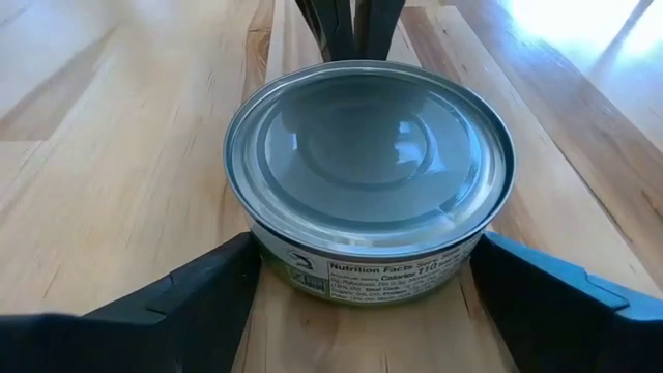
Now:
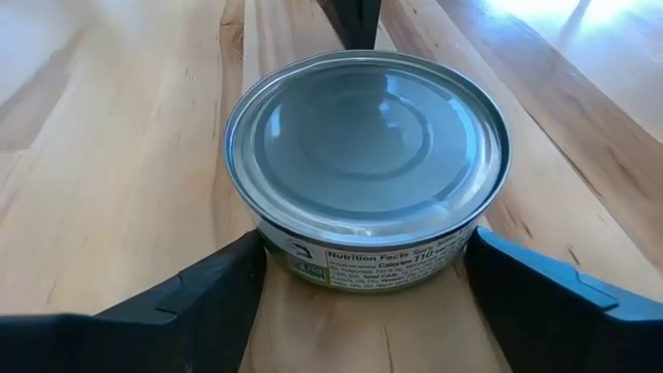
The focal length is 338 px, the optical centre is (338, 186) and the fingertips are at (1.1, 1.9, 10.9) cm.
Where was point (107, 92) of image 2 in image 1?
[130, 90]
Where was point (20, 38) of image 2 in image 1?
[51, 36]
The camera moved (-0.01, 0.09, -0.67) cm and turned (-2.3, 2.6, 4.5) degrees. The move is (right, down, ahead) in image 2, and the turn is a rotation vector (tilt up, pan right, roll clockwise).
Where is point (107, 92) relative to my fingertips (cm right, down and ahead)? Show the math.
In image 1: (130, 90)
Lens distortion: small
Without the rotation = (130, 90) rotated by (2.3, -2.6, -4.5) degrees = (98, 90)
Parallax in x = 98 - 107 = -9 px, too small to triangulate
Depth by eye ≈ 16.9 cm
Right of the camera ≈ -11.7 cm
Down from the camera ≈ -4.8 cm
Offset = (right, down, depth) - fingertips = (-11.7, -4.8, 16.9) - (1.1, 1.9, 10.9) = (-12.8, -6.7, 6.0) cm
Between the fingers? no
